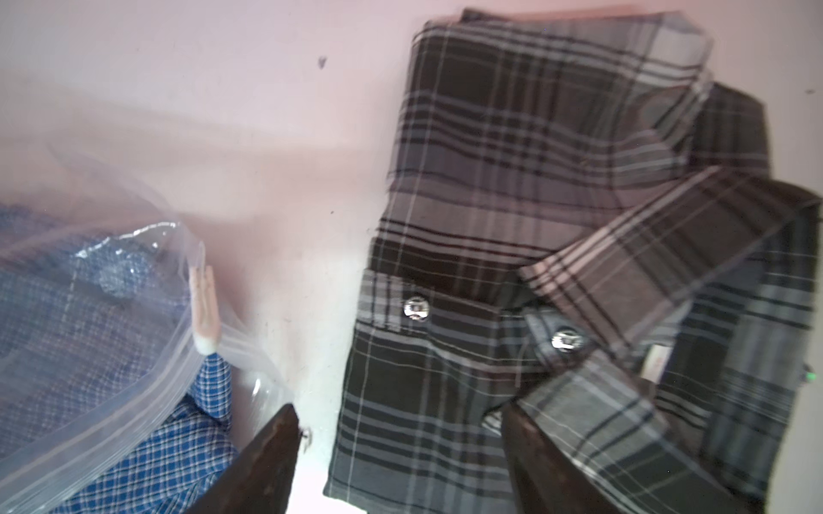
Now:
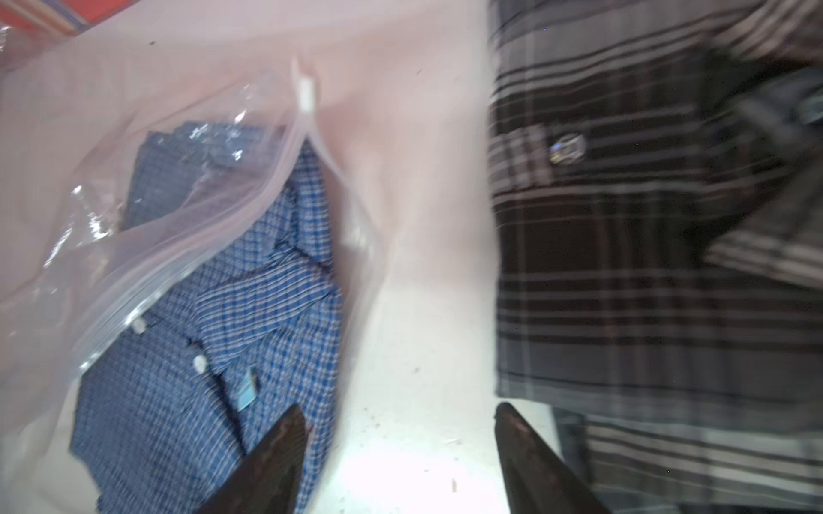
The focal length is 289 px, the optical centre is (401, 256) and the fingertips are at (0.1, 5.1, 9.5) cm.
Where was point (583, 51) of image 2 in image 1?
[447, 230]
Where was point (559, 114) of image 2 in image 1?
[418, 275]
